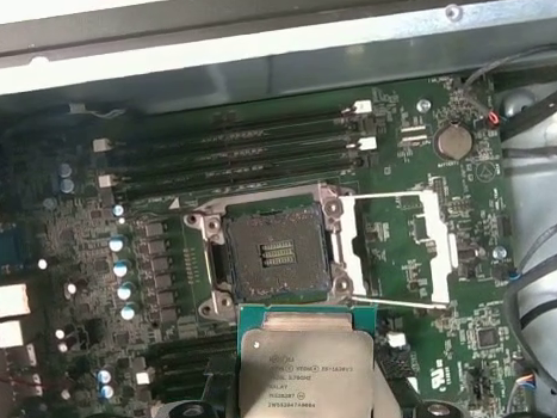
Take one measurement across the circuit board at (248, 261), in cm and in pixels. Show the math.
Real span ≈ 30.6 cm
Opposite edges: (0, 274), (510, 249)
Span in the image = √((510 - 0)² + (274 - 249)²) = 511 px
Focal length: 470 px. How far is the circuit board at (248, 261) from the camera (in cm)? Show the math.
Depth = focal length · real span / span in the image = 470 · 30.6 / 511 = 28.1 cm
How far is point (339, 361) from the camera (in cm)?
14.7
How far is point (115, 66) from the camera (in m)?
0.13
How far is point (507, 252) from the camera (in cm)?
29.0
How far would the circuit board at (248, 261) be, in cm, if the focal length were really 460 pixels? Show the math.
Depth = focal length · real span / span in the image = 460 · 30.6 / 511 = 27.5 cm
